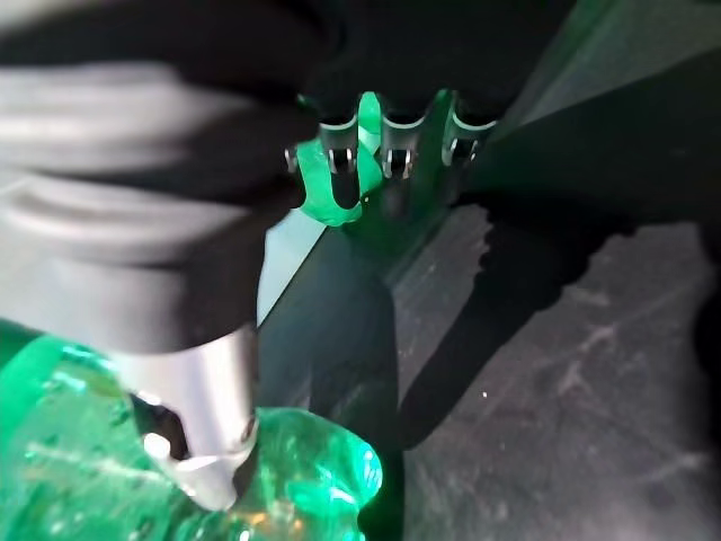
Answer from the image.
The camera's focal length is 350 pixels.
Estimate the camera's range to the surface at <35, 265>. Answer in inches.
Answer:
about 2.6 in
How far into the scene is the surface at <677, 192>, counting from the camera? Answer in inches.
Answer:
about 4.1 in
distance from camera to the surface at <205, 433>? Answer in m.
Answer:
about 0.078 m
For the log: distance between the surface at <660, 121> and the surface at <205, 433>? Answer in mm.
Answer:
about 167 mm
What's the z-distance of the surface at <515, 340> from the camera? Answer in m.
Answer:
about 0.126 m
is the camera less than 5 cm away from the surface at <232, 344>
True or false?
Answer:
false
